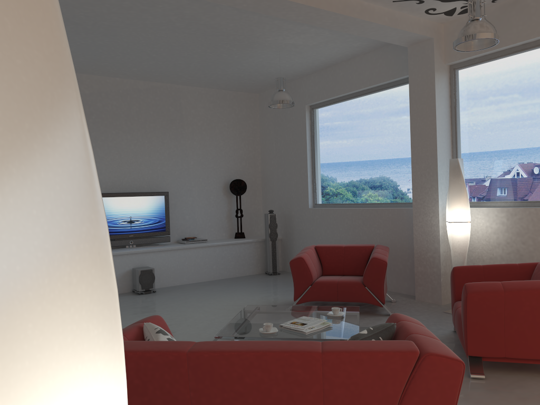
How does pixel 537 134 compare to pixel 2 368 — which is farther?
pixel 537 134

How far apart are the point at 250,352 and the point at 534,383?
2.49 m

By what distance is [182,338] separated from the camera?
4.77 metres

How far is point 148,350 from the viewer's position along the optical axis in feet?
6.88

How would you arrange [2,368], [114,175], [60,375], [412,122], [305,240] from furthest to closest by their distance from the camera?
1. [305,240]
2. [114,175]
3. [412,122]
4. [60,375]
5. [2,368]

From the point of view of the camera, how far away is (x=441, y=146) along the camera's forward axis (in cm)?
581

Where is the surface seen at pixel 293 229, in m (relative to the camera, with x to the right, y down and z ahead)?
(0.43, 0.50, 8.61)

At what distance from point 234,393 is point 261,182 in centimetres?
748

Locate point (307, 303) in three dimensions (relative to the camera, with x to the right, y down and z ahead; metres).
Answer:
(0.49, 1.33, 6.14)

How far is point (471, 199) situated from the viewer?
5767 millimetres

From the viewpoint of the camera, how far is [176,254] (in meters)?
7.77

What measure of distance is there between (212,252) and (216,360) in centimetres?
614

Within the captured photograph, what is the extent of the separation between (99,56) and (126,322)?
3.76 m

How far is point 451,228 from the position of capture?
5318 millimetres

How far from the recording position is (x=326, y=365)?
6.59ft

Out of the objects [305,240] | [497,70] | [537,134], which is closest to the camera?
[537,134]

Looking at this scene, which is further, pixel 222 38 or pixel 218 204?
pixel 218 204

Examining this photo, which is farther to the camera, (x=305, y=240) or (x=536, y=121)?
(x=305, y=240)

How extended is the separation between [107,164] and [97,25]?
2.76m

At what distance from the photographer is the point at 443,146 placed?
19.2ft

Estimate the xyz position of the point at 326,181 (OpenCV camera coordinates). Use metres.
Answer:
(0.97, -0.36, 7.99)

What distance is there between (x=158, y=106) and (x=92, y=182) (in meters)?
8.09

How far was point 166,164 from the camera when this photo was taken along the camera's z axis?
27.3 ft
